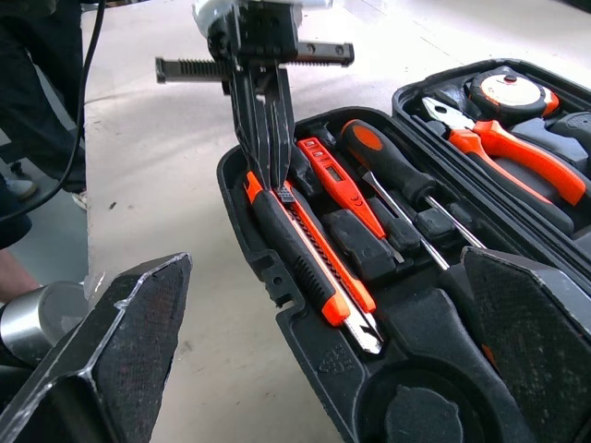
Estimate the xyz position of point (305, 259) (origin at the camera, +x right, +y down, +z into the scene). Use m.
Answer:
(0.007, 0.020, 0.187)

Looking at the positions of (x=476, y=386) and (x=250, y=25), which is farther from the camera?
(x=250, y=25)

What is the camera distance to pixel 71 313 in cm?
32.0

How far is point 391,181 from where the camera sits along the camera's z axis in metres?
0.236

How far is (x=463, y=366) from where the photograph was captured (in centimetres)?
15.5

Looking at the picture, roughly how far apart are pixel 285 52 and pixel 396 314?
150 mm

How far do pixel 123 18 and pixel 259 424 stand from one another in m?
0.557

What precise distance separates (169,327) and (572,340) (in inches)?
3.14

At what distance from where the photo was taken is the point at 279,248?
19.8 cm

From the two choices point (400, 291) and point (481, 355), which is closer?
point (481, 355)

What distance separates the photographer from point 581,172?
0.809 feet

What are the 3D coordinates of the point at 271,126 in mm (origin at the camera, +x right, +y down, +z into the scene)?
(-11, -56, 214)

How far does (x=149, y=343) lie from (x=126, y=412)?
0.043 ft

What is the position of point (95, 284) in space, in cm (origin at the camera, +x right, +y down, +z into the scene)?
(-12.7, 4.1, 23.4)

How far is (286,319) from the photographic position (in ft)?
0.555

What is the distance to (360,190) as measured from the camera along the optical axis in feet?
0.776

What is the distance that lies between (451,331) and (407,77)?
0.936 feet

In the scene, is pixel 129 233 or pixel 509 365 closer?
pixel 509 365

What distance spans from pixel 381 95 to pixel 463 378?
269 millimetres

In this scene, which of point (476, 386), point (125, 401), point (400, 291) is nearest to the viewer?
point (125, 401)

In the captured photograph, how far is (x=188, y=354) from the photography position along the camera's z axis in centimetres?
19.8

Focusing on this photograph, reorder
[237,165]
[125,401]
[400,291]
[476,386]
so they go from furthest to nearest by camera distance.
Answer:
1. [237,165]
2. [400,291]
3. [476,386]
4. [125,401]

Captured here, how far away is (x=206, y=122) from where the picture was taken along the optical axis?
1.081ft
